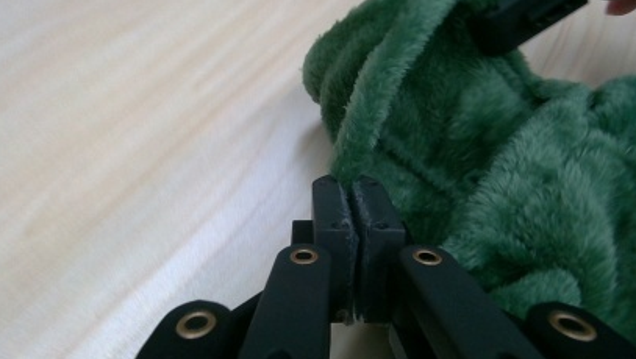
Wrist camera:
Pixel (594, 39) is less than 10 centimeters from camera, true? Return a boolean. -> False
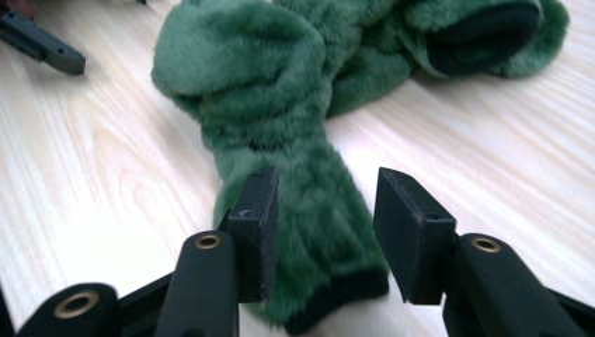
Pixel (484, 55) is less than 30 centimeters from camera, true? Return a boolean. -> True
